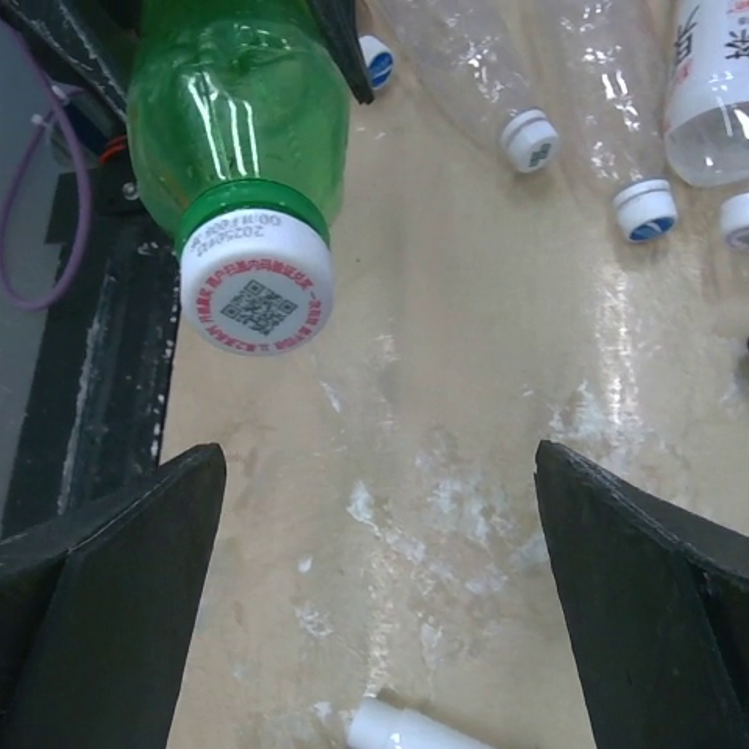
The white cap at (253, 266) measures 0.028 m across.
From the camera's viewpoint, the closer of the green bottle at (239, 94) and the white cap at (253, 266) is the white cap.
